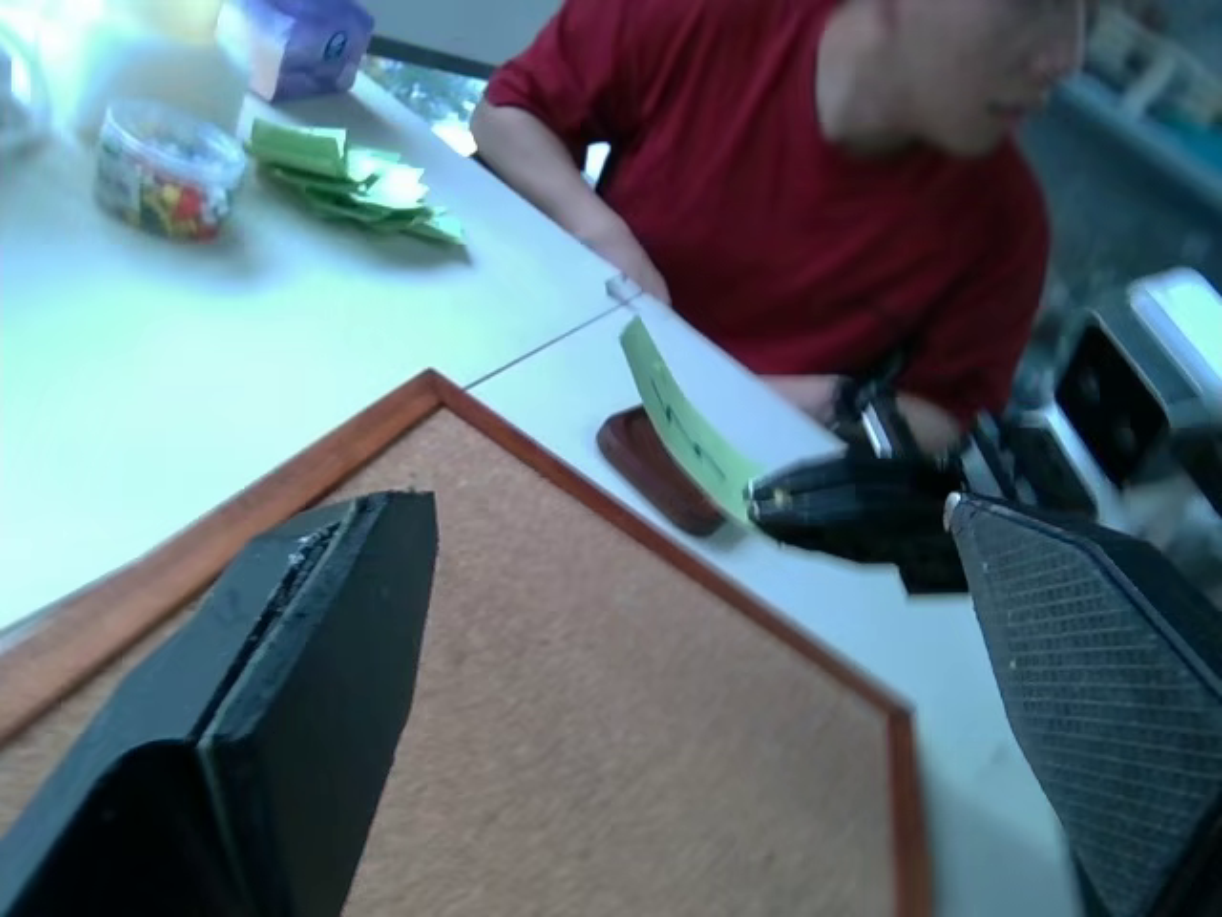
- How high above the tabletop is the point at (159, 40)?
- Approximately 65 millimetres.
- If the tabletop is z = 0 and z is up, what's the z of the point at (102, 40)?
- Approximately 53 millimetres.
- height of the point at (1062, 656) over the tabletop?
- Approximately 173 millimetres.
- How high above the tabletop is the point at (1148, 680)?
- Approximately 180 millimetres.
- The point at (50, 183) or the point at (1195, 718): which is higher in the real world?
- The point at (1195, 718).
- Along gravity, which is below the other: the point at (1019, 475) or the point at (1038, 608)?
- The point at (1019, 475).
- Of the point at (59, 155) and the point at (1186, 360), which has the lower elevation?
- The point at (59, 155).
